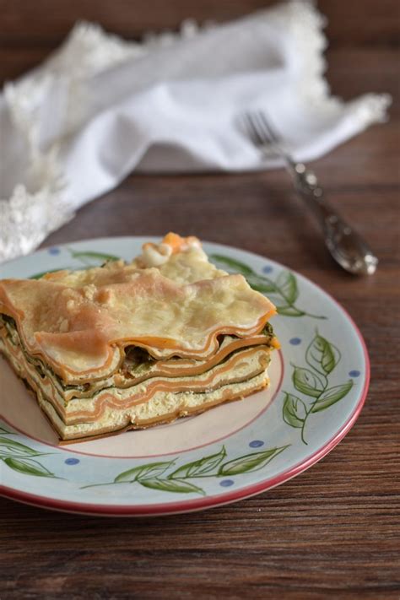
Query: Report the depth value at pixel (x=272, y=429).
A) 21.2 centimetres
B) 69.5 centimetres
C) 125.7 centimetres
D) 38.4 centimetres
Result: B
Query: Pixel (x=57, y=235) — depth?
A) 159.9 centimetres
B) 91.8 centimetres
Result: B
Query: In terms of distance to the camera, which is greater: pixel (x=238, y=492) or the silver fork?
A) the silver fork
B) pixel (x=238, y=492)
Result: A
